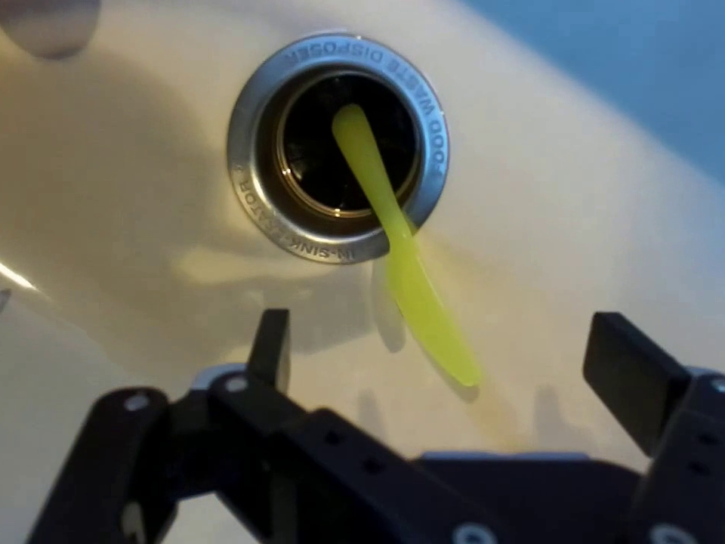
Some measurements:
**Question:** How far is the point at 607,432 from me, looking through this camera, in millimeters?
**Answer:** 309 mm.

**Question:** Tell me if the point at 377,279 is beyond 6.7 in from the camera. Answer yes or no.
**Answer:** Yes.

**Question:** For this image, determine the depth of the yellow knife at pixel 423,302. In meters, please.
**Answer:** 0.273 m.

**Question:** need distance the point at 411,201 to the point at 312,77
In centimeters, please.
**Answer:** 7.9 cm.

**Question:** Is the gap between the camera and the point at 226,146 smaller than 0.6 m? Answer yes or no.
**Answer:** Yes.

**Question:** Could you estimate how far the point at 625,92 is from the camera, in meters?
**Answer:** 0.254 m.

